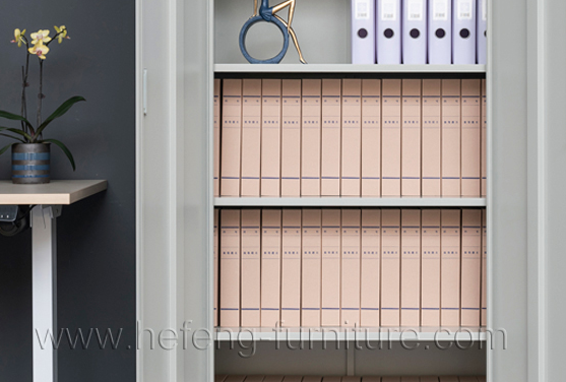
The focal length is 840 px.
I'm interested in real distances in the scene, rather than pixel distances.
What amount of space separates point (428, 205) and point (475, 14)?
54 cm

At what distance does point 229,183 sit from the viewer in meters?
2.34

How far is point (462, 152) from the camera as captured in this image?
93.0 inches

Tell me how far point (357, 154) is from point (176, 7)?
25.8 inches

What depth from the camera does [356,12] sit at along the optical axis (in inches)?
90.8

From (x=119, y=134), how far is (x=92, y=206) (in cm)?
24

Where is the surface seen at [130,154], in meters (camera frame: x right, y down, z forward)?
(-0.47, -0.11, 2.57)

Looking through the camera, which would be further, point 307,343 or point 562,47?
point 307,343

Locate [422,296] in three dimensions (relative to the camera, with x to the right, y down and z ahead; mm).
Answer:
(392, 296, 2395)

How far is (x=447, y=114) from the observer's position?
2.36 meters

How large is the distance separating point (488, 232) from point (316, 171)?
1.63ft

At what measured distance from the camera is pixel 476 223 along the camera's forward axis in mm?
2390

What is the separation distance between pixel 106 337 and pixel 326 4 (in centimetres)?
124

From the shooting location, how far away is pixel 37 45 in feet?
7.69

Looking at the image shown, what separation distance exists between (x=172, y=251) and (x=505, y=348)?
3.08ft

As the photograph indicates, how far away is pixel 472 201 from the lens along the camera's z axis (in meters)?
2.30

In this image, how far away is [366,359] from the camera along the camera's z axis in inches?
104

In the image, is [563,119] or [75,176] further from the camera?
[75,176]

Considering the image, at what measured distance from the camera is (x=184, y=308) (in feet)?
7.21

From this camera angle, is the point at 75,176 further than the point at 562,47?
Yes

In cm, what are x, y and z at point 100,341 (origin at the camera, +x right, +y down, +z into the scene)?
(-57, 47, 261)
